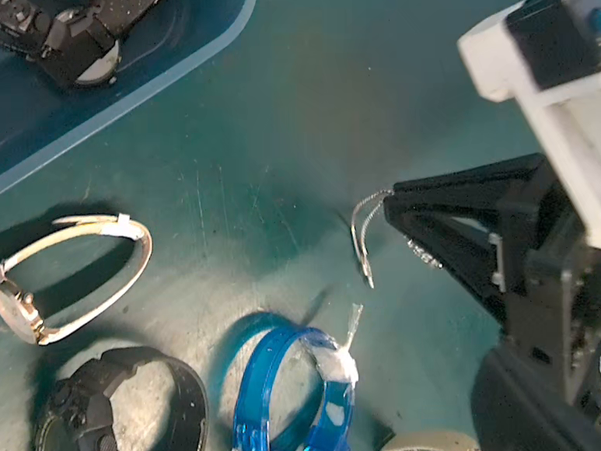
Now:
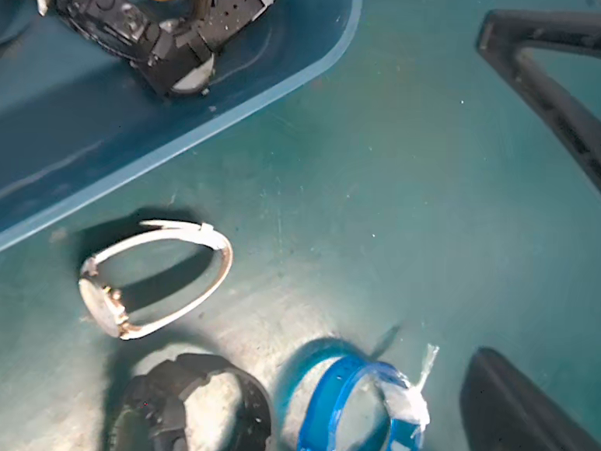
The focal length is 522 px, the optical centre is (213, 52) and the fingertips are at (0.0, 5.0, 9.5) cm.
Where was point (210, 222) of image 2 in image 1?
[127, 212]
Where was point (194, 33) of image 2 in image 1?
[92, 20]
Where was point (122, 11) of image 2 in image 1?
[5, 1]
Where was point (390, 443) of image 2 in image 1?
[325, 405]
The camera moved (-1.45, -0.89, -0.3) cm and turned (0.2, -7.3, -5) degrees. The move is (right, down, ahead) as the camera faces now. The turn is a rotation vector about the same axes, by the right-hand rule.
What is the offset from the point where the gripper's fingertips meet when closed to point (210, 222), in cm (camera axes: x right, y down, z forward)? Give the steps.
Match in image 1: (127, 212)
Lens distortion: small
With the camera's turn undone = (127, 212) rotated by (-0.2, 7.3, 5) degrees = (181, 207)
Parallax in x = 181 - 210 = -29 px
Pixels from centre = 181 - 213 = -32 px
Depth = (focal length * move right - pixels from centre * move ahead) / parallax = (522 * (-1.45) - (-32) * (-0.3)) / (-29) = (-756.9 - 9.6) / (-29) = -766.5 / (-29) = 26.4 cm
Right of the camera: about -0.2 cm
Down from the camera: about 8.0 cm
From the fingertips = (right, down, depth) - fingertips = (-0.2, 8.0, 26.4) - (0.0, 5.0, 9.5) = (-0.2, 3.0, 16.9) cm
Is that point where the fingertips would close? no
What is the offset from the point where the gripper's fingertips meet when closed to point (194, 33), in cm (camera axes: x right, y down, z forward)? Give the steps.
Match in image 1: (92, 20)
Lens distortion: small
With the camera's turn undone = (92, 20) rotated by (-0.2, 7.3, 5) degrees = (163, 15)
Parallax in x = 163 - 194 = -31 px
Pixels from centre = 163 - 213 = -50 px
Depth = (focal length * move right - pixels from centre * move ahead) / parallax = (522 * (-1.45) - (-50) * (-0.3)) / (-31) = (-756.9 - 15) / (-31) = -771.9 / (-31) = 24.9 cm
Right of the camera = (x - centre x) * depth / focal length = (194 - 213) * 24.9 / 522 = -0.9 cm
Down from the camera = (y - centre y) * depth / focal length = (33 - 52) * 24.9 / 522 = -0.9 cm
From the fingertips = (right, down, depth) - fingertips = (-0.9, -0.9, 24.9) - (0.0, 5.0, 9.5) = (-0.9, -5.9, 15.4) cm
Is that point where the fingertips would close? no
